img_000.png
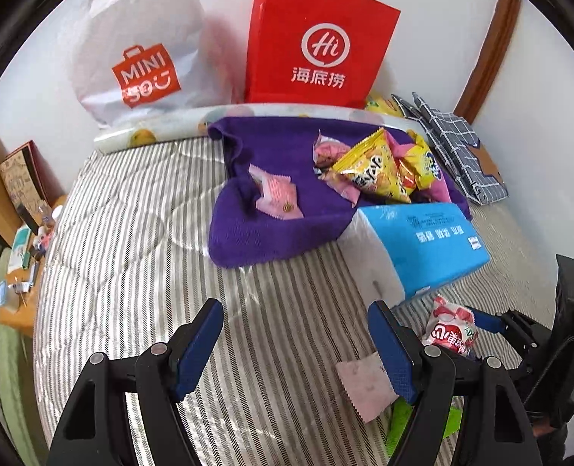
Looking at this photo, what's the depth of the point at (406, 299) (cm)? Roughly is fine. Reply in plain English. 15 cm.
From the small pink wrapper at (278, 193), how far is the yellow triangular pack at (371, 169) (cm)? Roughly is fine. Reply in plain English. It's about 10 cm.
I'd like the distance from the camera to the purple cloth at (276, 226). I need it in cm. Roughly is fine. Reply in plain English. About 19 cm from the camera.
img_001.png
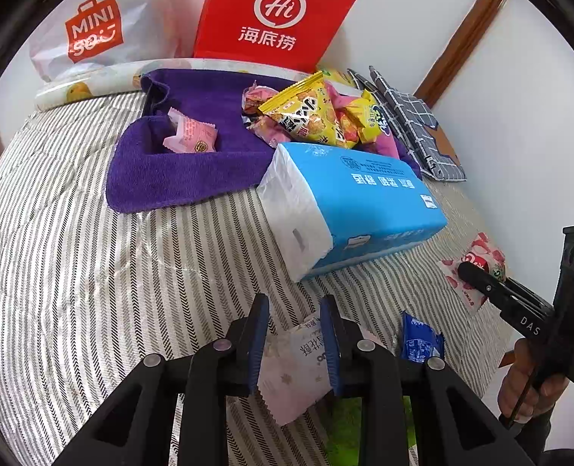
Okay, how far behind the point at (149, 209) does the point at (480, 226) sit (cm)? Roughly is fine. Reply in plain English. Around 23 cm, I think.
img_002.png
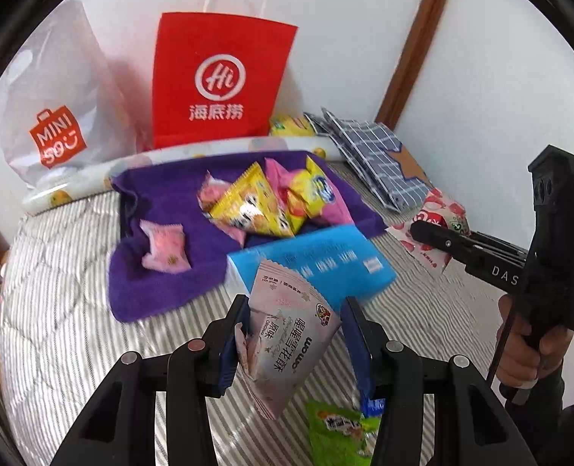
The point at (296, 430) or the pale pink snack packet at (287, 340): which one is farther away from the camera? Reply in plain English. The point at (296, 430) is deeper.
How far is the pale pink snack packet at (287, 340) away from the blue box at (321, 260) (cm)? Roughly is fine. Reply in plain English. It comes to 13 cm.
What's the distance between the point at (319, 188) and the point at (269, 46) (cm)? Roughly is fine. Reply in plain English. Approximately 27 cm.
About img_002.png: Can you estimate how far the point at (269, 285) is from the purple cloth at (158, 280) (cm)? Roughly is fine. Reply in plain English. approx 13 cm
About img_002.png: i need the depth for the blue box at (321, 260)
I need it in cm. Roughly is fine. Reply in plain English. 21 cm or so.
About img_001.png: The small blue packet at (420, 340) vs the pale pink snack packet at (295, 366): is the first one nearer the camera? No.
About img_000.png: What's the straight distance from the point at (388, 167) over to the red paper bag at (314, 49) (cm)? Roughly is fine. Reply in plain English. 26 cm
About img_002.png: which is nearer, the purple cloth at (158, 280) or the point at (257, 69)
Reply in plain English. The purple cloth at (158, 280) is in front.
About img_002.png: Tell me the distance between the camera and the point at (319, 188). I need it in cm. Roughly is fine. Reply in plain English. 27 cm or so.
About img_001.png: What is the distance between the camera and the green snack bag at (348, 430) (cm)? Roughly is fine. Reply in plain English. 11 cm.
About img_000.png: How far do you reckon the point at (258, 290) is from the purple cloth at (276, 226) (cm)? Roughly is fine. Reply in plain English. Close to 6 cm.
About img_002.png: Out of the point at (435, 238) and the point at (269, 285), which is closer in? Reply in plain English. The point at (269, 285) is nearer the lens.
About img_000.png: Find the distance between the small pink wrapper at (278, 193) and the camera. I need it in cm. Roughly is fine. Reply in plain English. It's roughly 23 cm from the lens.
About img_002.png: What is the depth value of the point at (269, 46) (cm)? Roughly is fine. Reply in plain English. It's about 30 cm away.
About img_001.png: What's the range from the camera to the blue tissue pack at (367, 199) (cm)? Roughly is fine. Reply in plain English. The depth is 14 cm.
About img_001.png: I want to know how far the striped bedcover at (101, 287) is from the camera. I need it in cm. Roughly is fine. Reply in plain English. Roughly 11 cm from the viewpoint.
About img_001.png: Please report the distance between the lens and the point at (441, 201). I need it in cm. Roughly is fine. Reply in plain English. Somewhere near 35 cm.
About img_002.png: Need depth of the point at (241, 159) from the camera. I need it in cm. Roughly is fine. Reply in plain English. Somewhere near 37 cm.
